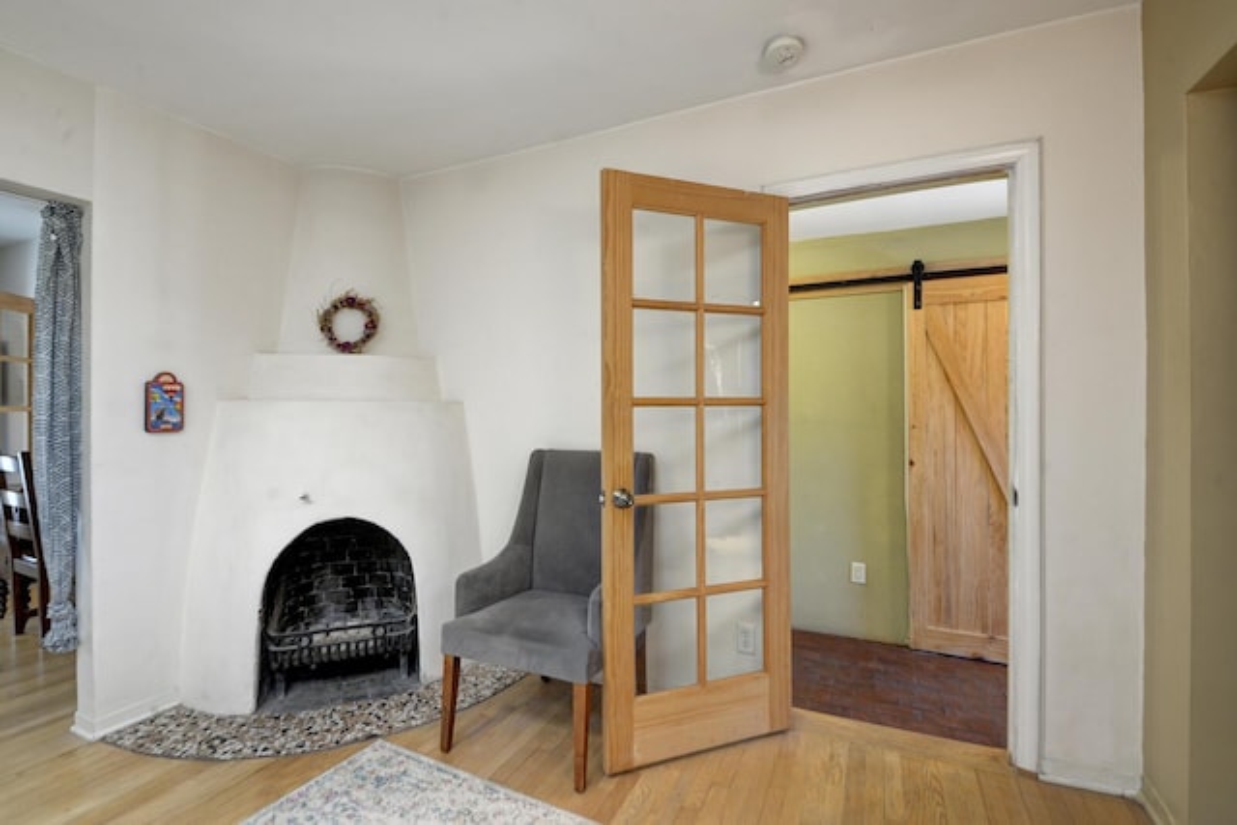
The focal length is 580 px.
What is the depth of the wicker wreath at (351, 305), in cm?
278.7
